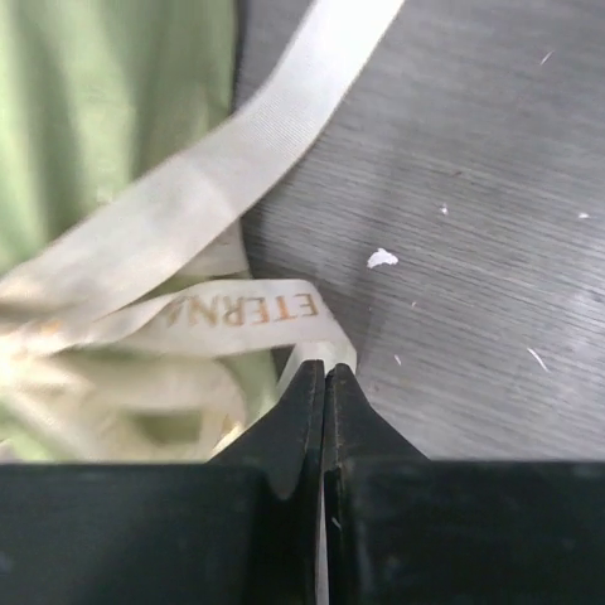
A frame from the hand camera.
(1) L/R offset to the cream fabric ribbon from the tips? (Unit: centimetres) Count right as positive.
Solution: -7.0
